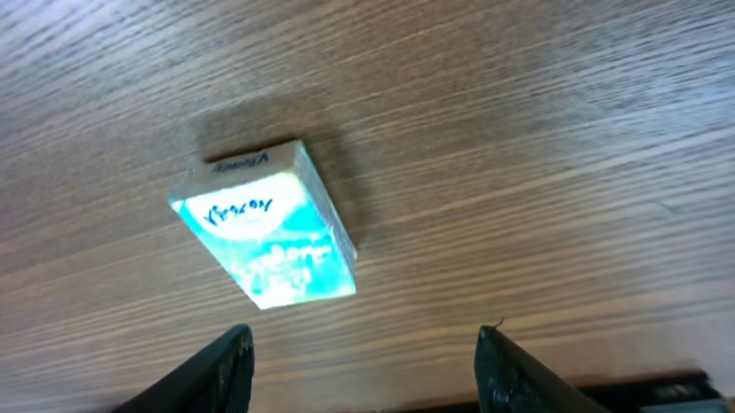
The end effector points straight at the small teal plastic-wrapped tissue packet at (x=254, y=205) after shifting 4 centimetres to the left and 1 centimetre up.
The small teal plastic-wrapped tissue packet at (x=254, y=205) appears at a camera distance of 14 centimetres.
